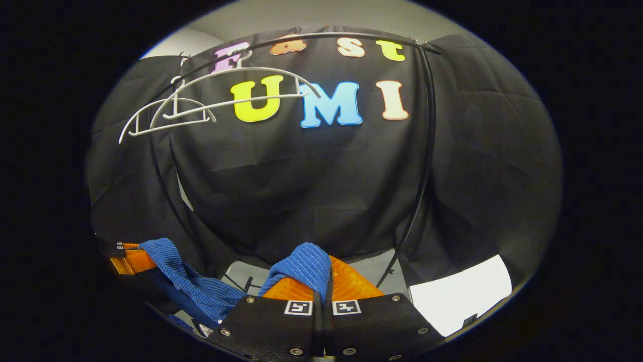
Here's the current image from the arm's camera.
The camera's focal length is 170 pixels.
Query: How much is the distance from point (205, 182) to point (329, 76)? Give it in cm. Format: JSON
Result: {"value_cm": 104.5}
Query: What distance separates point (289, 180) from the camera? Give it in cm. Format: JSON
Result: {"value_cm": 90.0}
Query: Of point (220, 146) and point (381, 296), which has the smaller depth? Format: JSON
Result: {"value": "point (381, 296)"}
